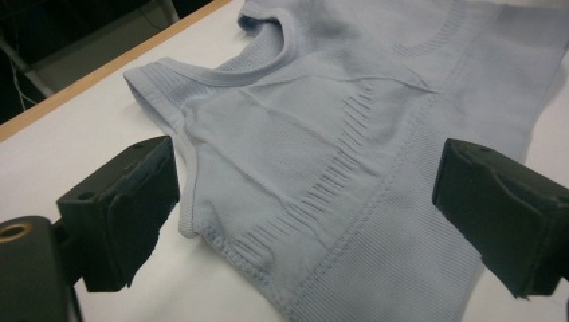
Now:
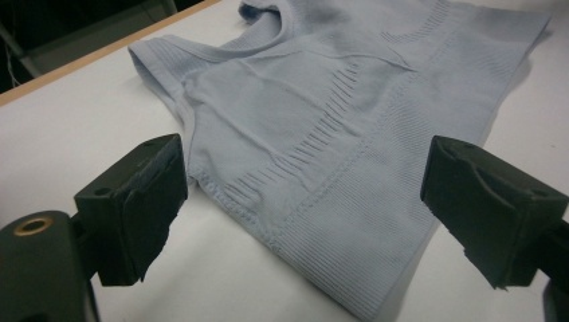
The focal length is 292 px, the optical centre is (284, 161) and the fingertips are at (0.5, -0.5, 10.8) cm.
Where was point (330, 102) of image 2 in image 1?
[344, 136]
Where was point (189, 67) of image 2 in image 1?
[189, 93]
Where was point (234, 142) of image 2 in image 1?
[240, 187]
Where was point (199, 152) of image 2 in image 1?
[203, 202]
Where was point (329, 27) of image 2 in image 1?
[336, 43]
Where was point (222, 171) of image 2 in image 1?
[229, 224]
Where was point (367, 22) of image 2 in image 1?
[377, 35]
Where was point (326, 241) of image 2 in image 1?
[348, 313]
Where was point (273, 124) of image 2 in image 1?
[281, 163]
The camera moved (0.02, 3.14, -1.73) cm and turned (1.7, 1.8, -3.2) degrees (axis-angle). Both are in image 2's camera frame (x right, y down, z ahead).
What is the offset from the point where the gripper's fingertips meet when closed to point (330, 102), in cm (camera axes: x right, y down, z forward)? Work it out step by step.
Same point in image 1: (344, 136)
Lens distortion: small
Without the rotation = (344, 136) rotated by (-1.7, -1.8, 3.2) degrees = (335, 148)
Disparity in y = 148 − 102 = 46 px
Pixels from centre = 148 − 161 = -13 px
Depth = (focal length × move down − pixels from centre × move ahead) / disparity = (292 × 3.14 − (-13) × (-1.73)) / 46 = (916.88 − 22.49) / 46 = 894.39 / 46 = 19.4 cm
Right of the camera = (x − centre x) × depth / focal length = (330 − 284) × 19.4 / 292 = 3.1 cm
Down from the camera = (y − centre y) × depth / focal length = (102 − 161) × 19.4 / 292 = -3.9 cm
From the fingertips = (right, down, depth) − fingertips = (3.1, -3.9, 19.4) − (0.5, -0.5, 10.8) = (2.6, -3.4, 8.6) cm
If I closed now, would that point be between the fingertips? no
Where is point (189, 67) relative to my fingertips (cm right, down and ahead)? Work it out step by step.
Same point in image 1: (189, 93)
Lens distortion: small
Without the rotation = (189, 93) rotated by (-1.7, -1.8, 3.2) degrees = (183, 96)
Disparity in y = 96 − 67 = 29 px
Pixels from centre = 96 − 161 = -65 px
Depth = (focal length × move down − pixels from centre × move ahead) / disparity = (292 × 3.14 − (-65) × (-1.73)) / 29 = (916.88 − 112.45) / 29 = 804.43 / 29 = 27.7 cm
Right of the camera = (x − centre x) × depth / focal length = (189 − 284) × 27.7 / 292 = -9.0 cm
Down from the camera = (y − centre y) × depth / focal length = (67 − 161) × 27.7 / 292 = -8.9 cm
From the fingertips = (right, down, depth) − fingertips = (-9.0, -8.9, 27.7) − (0.5, -0.5, 10.8) = (-9.5, -8.4, 16.9) cm
If I closed now, would that point be between the fingertips? no
